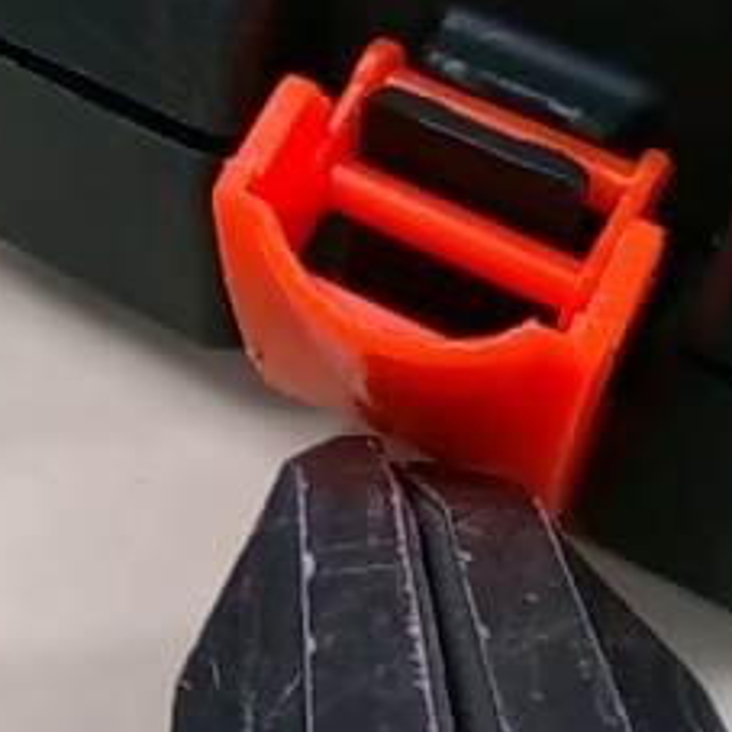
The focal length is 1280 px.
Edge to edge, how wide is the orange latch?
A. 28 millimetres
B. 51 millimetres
A
